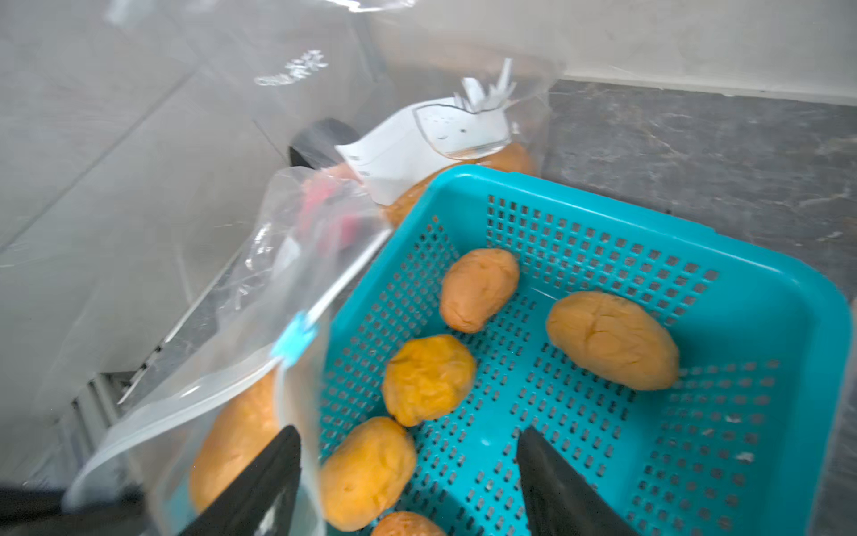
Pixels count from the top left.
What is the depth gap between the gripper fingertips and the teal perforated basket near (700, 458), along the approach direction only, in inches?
~2.1 inches

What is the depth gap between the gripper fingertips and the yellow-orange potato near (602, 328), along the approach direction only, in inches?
~4.8 inches

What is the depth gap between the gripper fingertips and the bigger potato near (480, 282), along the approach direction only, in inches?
~7.0 inches

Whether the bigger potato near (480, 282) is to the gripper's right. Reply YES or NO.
YES

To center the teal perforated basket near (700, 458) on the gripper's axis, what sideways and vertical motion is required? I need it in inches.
6.8 inches to the right, 3.4 inches down

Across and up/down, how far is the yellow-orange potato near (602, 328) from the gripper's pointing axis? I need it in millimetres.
141 millimetres to the right, 50 millimetres down

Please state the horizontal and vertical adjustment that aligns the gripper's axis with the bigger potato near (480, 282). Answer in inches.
2.3 inches to the right, 1.8 inches down

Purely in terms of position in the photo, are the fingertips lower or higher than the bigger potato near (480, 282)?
lower

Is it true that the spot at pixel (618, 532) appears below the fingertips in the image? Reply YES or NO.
YES

